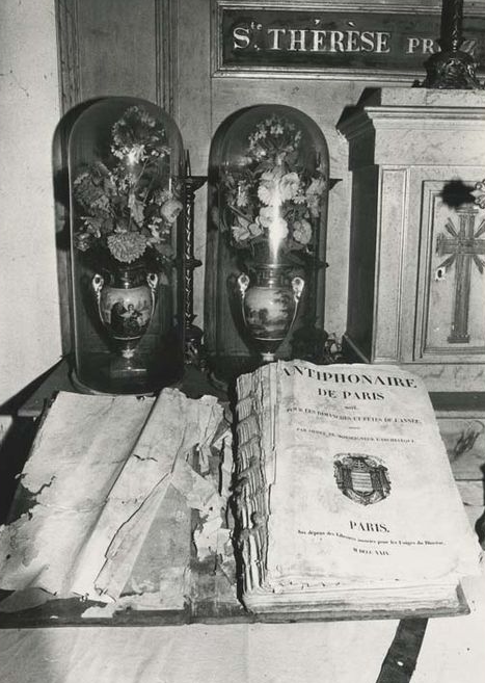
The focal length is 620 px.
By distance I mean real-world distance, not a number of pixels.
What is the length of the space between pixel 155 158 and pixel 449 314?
751 millimetres

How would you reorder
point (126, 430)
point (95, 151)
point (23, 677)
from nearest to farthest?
1. point (23, 677)
2. point (126, 430)
3. point (95, 151)

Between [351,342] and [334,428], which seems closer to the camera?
[334,428]

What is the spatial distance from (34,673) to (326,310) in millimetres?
1260

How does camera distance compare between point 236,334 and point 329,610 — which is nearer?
point 329,610

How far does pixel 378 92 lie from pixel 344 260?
51cm

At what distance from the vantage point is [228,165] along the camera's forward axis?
156cm

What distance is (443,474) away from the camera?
769mm

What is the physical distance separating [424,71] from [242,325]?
831 mm

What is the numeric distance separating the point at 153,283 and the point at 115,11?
0.78 meters

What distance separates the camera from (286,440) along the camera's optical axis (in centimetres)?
78

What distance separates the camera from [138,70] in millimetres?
1624

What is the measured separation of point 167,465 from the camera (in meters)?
0.85

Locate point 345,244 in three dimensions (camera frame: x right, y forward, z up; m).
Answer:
(0.28, 1.71, 0.27)

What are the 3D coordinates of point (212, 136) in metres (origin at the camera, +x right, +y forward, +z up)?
(-0.08, 1.67, 0.55)

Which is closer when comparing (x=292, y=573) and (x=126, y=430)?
(x=292, y=573)

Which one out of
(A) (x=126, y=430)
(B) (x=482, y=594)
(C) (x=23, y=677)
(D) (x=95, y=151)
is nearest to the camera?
(C) (x=23, y=677)

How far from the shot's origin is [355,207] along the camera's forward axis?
1.62 meters

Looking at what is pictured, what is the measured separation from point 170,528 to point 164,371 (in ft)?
2.16

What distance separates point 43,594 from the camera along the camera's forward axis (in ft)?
2.25

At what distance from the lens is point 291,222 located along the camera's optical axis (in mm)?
1347

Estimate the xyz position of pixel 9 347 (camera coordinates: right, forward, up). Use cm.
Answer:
(-64, 171, -2)

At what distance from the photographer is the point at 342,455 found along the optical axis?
78cm
